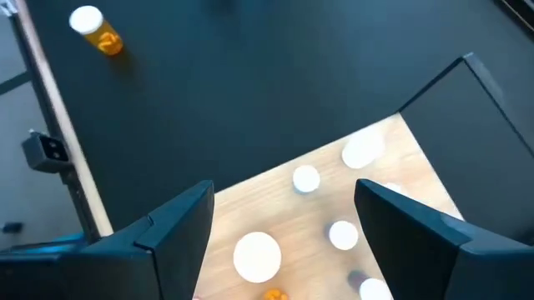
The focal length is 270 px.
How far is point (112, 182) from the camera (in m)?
0.402
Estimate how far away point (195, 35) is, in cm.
45.7
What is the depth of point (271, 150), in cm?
39.6
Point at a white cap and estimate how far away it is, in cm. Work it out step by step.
Position in the image: (256, 251)
Edge pixels: (257, 232), (257, 282)
Apparent size = 282 − 232 = 50 px
True size ≈ 4.6 cm
Distance from the camera = focal length × true size ÷ apparent size = 270 × 4.6 ÷ 50 = 24.8 cm
